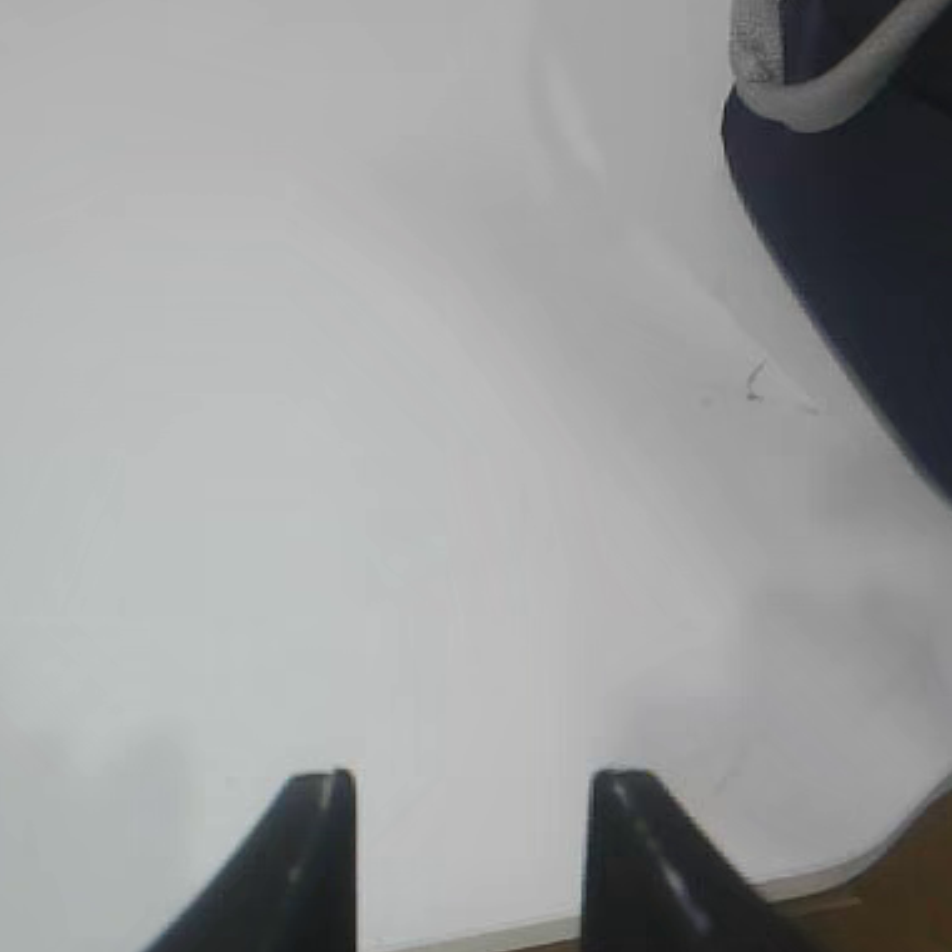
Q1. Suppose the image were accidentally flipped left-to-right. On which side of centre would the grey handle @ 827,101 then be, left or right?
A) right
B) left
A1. B

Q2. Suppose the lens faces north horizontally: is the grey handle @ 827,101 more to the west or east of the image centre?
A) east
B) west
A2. A

